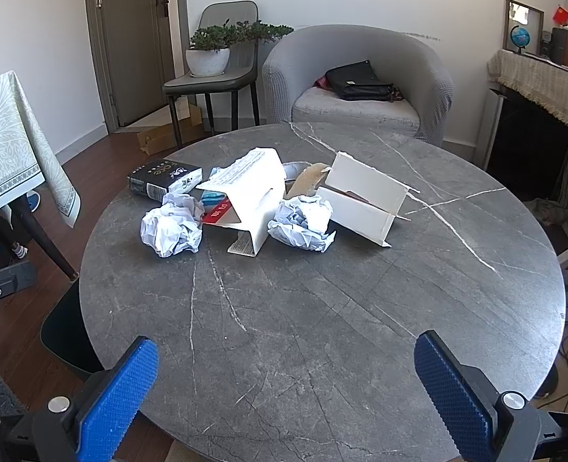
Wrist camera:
range to the surface at <324, 359>: 17.7cm
the surface at <186, 231> to the opened white box near <369, 205> straight line: 14.5cm
nearest pick (the surface at <302, 52>, the opened white box near <369, 205>): The opened white box near <369, 205>
